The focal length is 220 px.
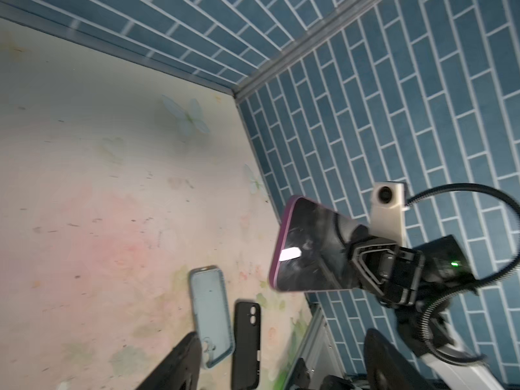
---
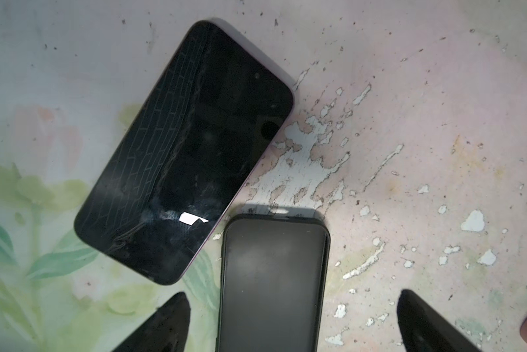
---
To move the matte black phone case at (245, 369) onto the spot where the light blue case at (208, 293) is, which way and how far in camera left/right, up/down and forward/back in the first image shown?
left by 6.6 cm, up by 14.7 cm and back by 2.2 cm
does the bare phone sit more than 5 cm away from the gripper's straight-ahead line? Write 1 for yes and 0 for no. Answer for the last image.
1
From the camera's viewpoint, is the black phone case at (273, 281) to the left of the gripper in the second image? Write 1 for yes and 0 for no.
1
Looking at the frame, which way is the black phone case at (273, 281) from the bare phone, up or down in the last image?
down
